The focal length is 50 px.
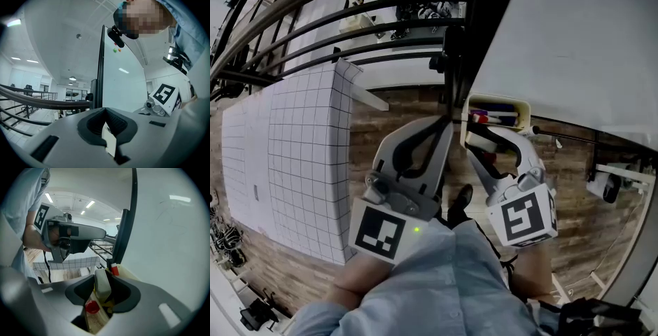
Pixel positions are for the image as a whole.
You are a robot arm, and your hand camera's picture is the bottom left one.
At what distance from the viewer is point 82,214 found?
403.9 cm

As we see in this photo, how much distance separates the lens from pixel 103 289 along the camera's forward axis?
7.4cm

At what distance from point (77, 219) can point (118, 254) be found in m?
6.081

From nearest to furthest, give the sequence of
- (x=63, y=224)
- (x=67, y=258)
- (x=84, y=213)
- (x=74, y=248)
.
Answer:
(x=63, y=224), (x=74, y=248), (x=67, y=258), (x=84, y=213)

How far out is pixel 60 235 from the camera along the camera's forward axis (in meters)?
0.090

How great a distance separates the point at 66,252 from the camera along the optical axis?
0.121 meters

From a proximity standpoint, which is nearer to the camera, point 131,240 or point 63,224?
point 63,224

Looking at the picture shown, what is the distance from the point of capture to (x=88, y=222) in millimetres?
4789

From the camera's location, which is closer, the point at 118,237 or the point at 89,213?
the point at 118,237

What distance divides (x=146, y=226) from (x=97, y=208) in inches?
192.20

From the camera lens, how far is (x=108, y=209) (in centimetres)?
340.2

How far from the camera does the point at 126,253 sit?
0.463 ft

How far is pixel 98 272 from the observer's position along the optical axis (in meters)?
0.100

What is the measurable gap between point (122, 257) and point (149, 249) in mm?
84

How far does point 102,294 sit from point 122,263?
113 millimetres

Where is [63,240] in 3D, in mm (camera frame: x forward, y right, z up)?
(114, -114, 33)

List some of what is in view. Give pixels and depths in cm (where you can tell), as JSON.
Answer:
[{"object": "red marker cap", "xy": [92, 306]}, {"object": "grey-white eraser", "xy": [102, 284], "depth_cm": 8.0}]

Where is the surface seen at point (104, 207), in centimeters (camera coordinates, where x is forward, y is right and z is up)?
(315.1, -1.7, 350.9)
